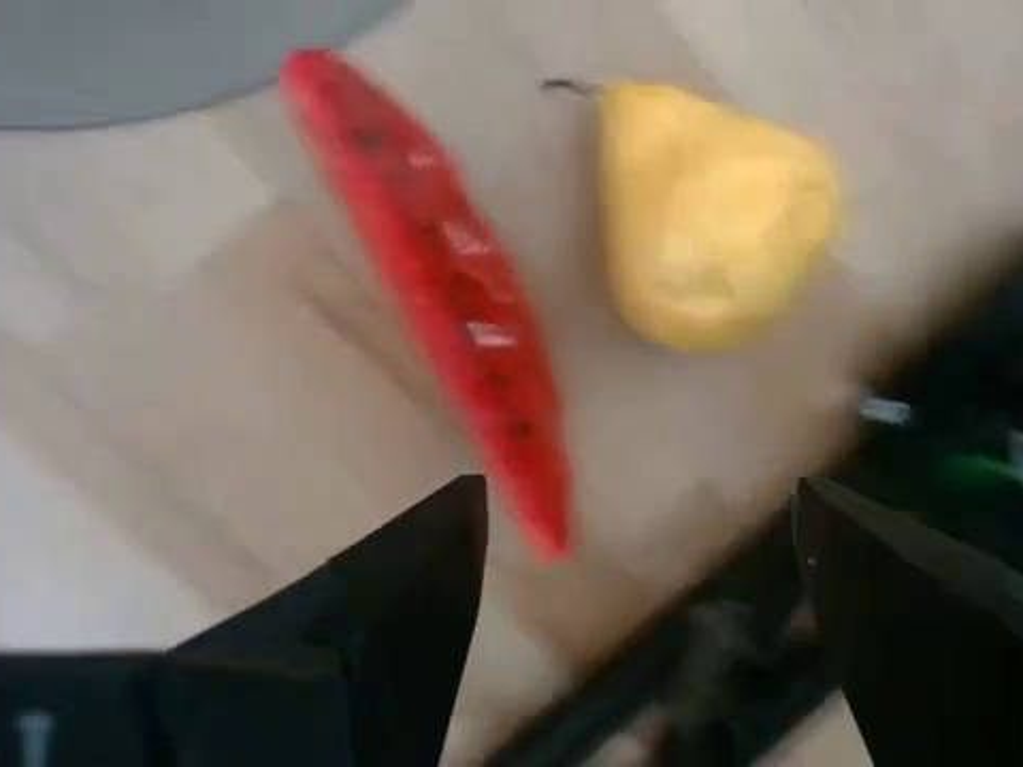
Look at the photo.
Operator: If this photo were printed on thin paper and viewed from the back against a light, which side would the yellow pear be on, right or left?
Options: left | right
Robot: left
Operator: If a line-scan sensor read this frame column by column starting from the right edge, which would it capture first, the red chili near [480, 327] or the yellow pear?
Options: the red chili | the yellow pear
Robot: the yellow pear
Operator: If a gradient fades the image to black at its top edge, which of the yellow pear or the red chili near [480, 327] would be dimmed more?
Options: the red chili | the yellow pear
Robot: the yellow pear
